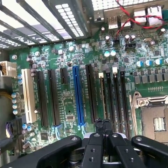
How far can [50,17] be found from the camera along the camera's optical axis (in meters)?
0.151

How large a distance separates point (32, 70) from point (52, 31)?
0.239ft

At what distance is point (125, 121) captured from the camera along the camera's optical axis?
20.3 centimetres

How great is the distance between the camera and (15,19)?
148mm

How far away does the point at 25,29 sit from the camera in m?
0.175

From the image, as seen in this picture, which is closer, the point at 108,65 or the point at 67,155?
the point at 67,155

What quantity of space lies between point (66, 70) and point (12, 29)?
0.090 m

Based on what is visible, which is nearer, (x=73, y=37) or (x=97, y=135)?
(x=97, y=135)

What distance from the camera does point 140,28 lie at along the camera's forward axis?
0.659 feet

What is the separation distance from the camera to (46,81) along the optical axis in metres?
0.230

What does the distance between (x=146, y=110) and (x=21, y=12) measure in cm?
19.7

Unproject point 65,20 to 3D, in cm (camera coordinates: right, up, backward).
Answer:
(-2.0, 7.1, -15.4)

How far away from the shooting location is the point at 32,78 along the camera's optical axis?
0.231 meters

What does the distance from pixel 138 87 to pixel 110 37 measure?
0.087 metres

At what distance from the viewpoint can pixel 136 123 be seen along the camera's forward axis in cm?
20.1

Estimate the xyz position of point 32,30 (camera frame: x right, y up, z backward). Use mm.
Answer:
(-65, 67, -178)

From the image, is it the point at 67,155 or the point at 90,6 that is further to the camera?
the point at 90,6
